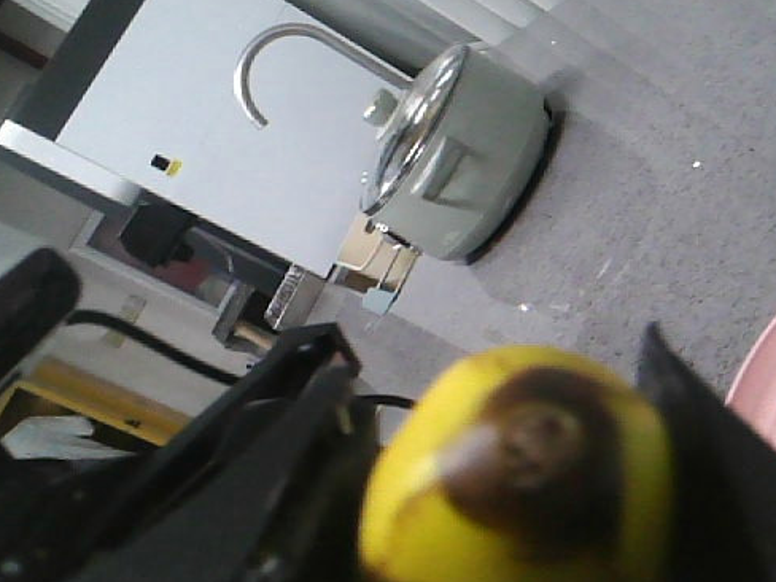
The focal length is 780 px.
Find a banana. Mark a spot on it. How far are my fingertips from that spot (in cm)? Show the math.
Where the fingertips would meet: at (503, 417), depth ≈ 11.7 cm
Banana: at (522, 487), depth ≈ 7.4 cm
Ahead = object depth - fingertip depth = 7.4 - 11.7 = -4.3 cm
Right of the fingertips ≈ 0.1 cm
Down from the fingertips ≈ -0.5 cm
Distance = √(ahead² + right² + down²) = √((-4.3)² + 0.1² + (-0.5)²) = 4.3 cm
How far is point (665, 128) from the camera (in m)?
0.670
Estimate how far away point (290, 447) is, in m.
0.087
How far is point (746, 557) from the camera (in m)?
0.066
